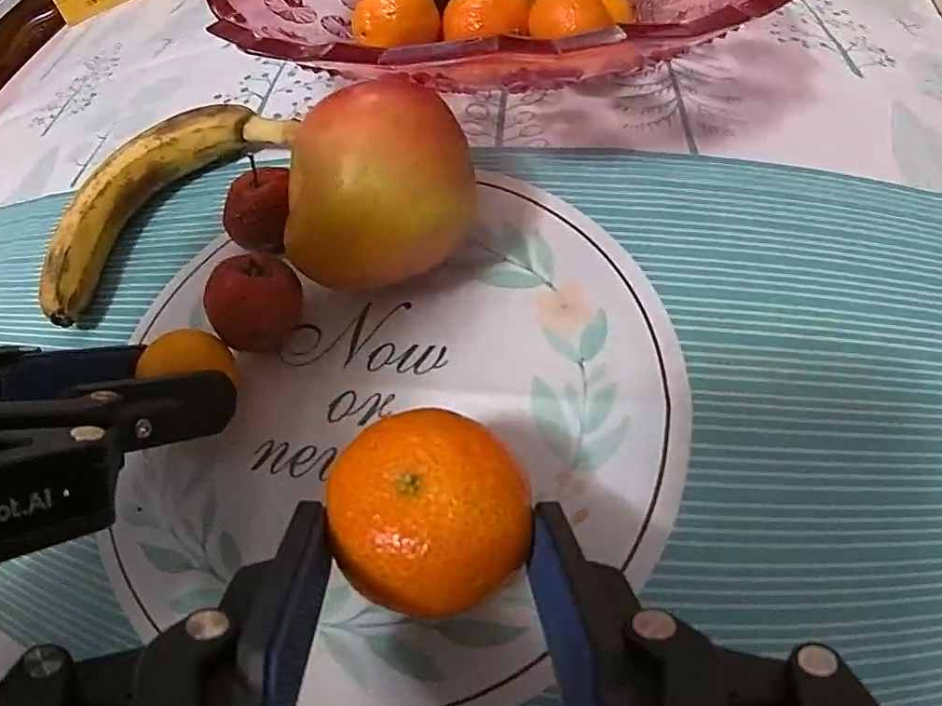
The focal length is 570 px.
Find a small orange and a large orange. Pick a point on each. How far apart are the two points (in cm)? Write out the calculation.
Small orange: pixel (391, 14), depth ≈ 21.4 cm
Large orange: pixel (428, 497), depth ≈ 10.4 cm
Offset in the image plane ≈ 17.9 cm
Depth offset = 21.4 - 10.4 = 11.0 cm
Straight-line distance = √(offset in the image plane² + depth offset²) = √(17.9² + 11.0²) = 21.0 cm
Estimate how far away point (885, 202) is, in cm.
16.9
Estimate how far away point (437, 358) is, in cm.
17.6
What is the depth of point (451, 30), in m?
0.221
